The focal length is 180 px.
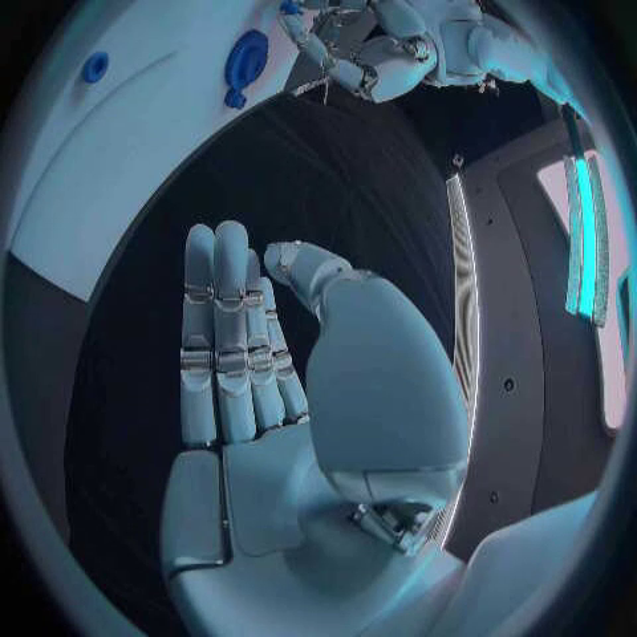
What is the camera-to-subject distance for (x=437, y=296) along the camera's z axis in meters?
1.22

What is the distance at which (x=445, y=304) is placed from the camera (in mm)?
1278
